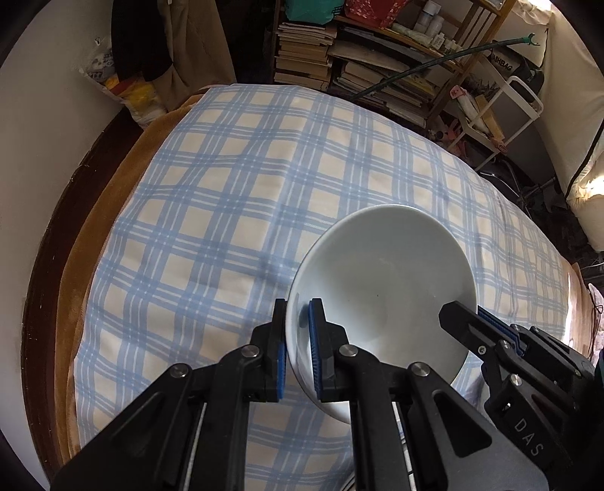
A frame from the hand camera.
Q1. What distance separates point x=123, y=175 from point x=313, y=104?
Options: 5.8 inches | 11.7 inches | 23.6 inches | 2.9 inches
A1. 11.7 inches

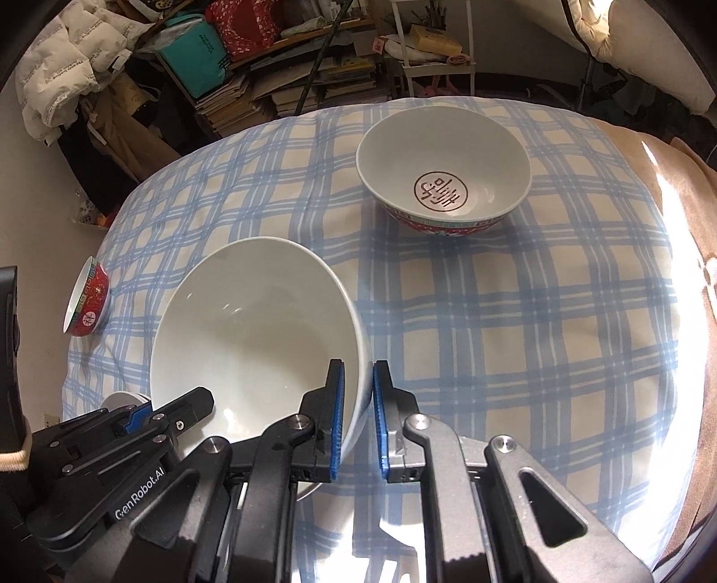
Q2. What distance separates point x=458, y=200 from point x=247, y=245?
Options: 9.9 inches | 16.7 inches | 5.8 inches
A2. 5.8 inches

